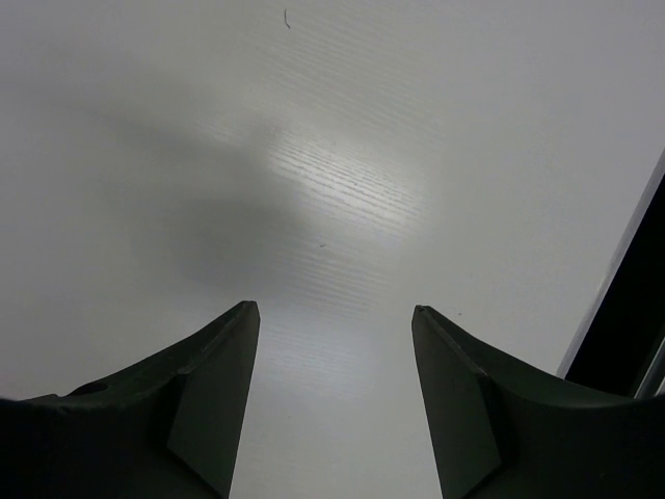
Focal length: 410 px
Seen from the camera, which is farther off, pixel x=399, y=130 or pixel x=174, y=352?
Pixel x=399, y=130.
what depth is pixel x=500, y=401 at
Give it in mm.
Approx. 69mm.
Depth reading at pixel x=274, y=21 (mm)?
Approx. 248mm.
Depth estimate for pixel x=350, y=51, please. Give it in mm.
Approx. 261mm.
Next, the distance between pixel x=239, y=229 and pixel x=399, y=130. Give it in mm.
Approx. 127mm.
